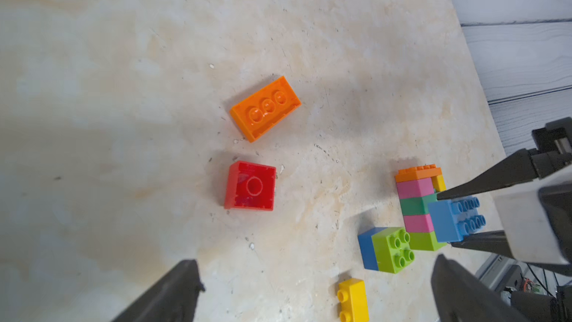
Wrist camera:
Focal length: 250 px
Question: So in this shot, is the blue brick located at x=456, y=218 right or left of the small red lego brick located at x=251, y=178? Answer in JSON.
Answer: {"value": "right"}

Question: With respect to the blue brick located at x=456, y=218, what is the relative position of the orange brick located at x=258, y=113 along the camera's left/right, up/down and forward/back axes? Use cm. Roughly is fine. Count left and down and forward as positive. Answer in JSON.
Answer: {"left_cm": 16, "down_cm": -8, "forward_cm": 1}

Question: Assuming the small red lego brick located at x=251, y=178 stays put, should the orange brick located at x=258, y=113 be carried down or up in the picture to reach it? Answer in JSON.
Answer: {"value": "down"}

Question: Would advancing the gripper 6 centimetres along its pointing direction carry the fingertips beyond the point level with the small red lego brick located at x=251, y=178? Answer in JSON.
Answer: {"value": false}

